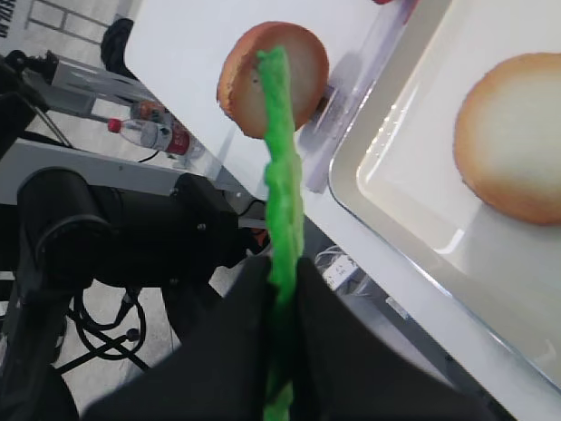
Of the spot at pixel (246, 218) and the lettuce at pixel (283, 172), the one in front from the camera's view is the lettuce at pixel (283, 172).
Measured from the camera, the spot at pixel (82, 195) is 406mm away.
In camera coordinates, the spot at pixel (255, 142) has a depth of 451mm.
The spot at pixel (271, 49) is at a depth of 324mm.
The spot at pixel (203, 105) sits 521mm from the camera.
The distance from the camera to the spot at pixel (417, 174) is 317mm.
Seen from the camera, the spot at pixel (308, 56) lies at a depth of 349mm.
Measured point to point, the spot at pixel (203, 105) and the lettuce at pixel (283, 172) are 436mm apart.
